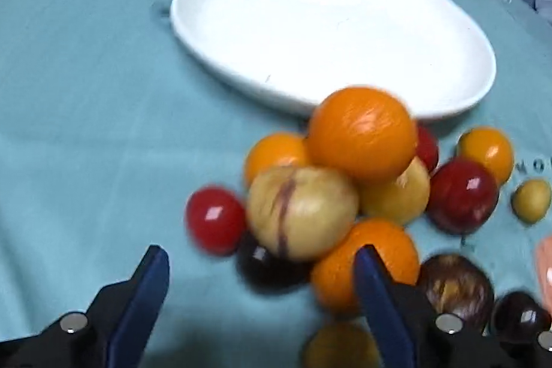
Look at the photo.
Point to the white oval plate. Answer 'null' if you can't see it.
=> x=319, y=27
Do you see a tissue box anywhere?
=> No.
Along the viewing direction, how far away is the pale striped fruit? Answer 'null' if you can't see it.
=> Maybe 11.8 cm.
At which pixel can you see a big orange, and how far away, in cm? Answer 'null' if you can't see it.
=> x=361, y=132, 13.3 cm
